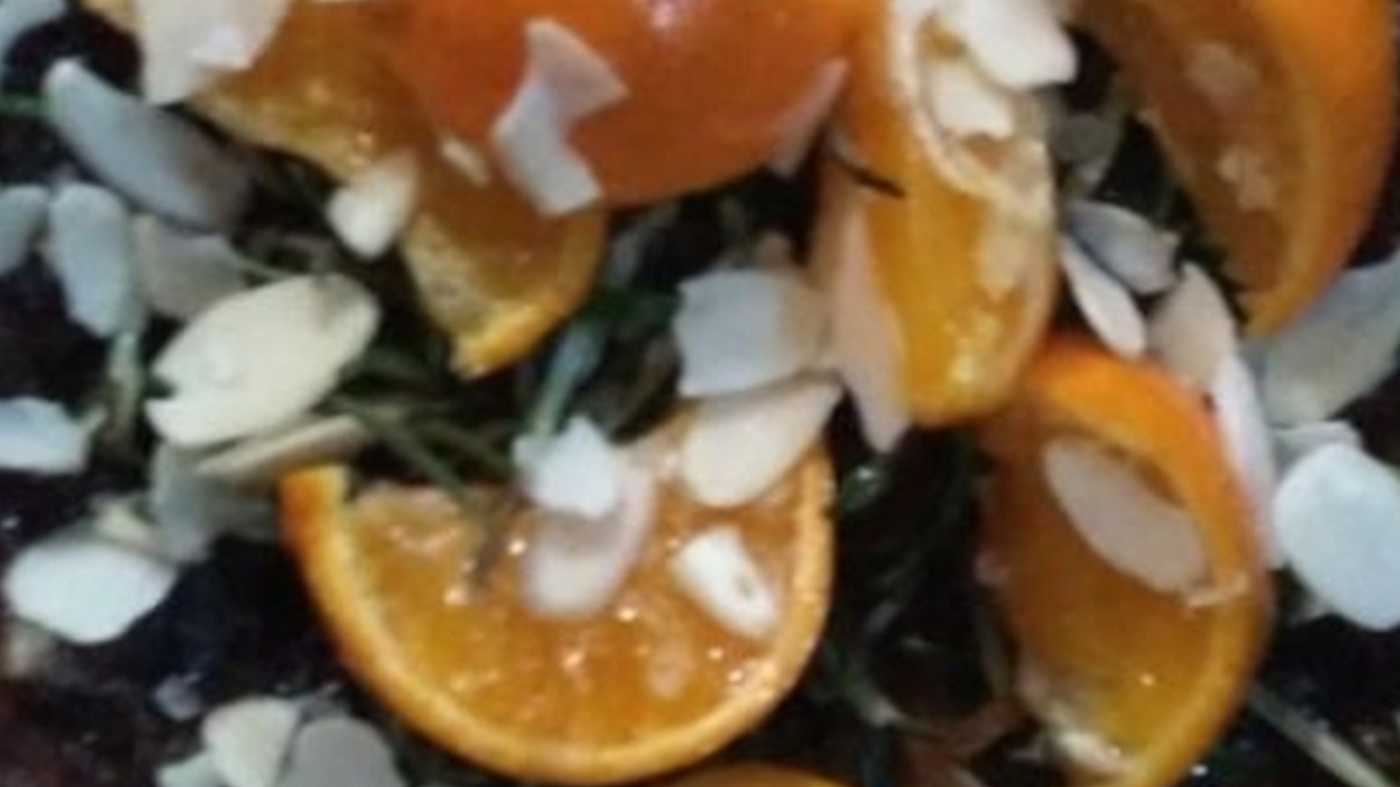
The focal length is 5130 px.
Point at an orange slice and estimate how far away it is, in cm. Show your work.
Location: (584, 665)
Edge pixels: (306, 589), (812, 637)
Apparent size = √((812 − 306)² + (637 − 589)²) = 508 px
Actual size ≈ 4.5 cm
Distance from the camera = focal length × actual size ÷ apparent size = 5130 × 4.5 ÷ 508 = 45.4 cm
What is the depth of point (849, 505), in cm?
46.8
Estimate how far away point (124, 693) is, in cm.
46.8
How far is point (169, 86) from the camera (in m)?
0.451
